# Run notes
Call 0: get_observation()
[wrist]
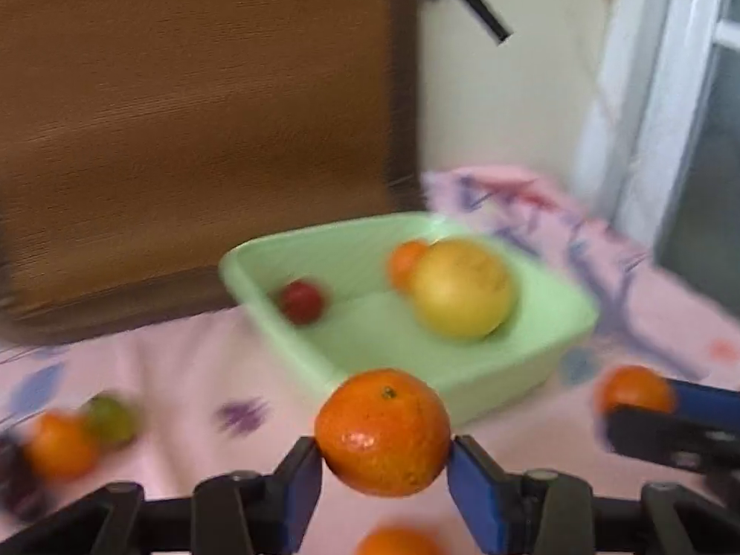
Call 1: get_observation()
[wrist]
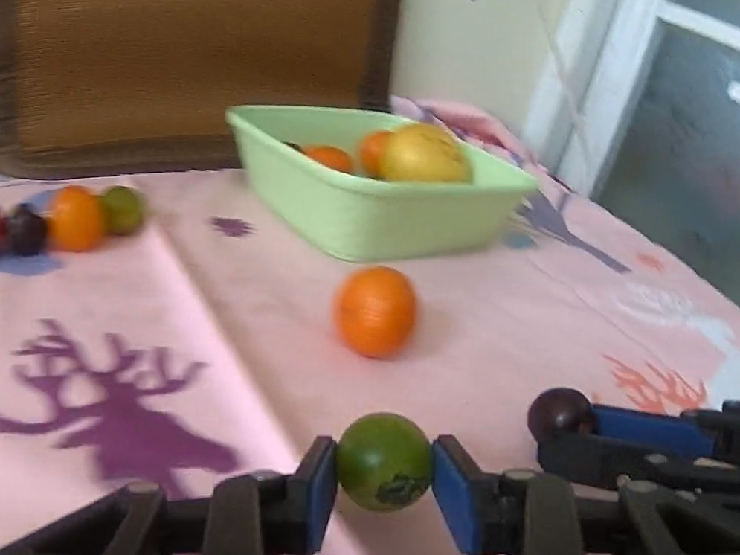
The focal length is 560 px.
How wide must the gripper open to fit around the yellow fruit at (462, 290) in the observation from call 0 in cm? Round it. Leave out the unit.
7

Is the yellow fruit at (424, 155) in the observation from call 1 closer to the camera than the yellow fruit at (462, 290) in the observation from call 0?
no

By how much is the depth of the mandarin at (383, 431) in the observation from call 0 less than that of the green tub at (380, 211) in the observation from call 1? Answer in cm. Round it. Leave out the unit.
15

